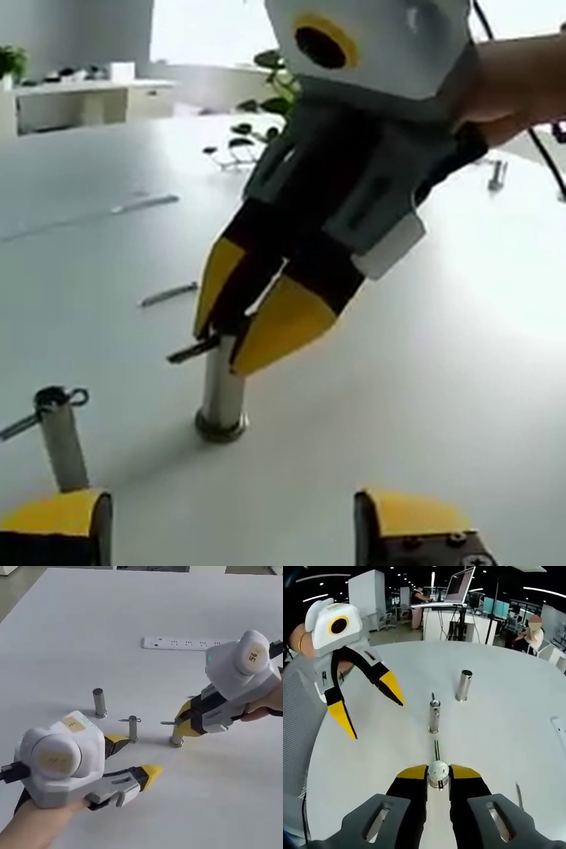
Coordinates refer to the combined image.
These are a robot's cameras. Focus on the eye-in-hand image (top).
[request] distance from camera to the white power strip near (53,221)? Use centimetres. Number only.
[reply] 44.5
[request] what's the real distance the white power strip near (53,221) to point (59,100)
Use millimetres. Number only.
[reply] 4506
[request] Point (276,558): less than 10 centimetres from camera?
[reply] no
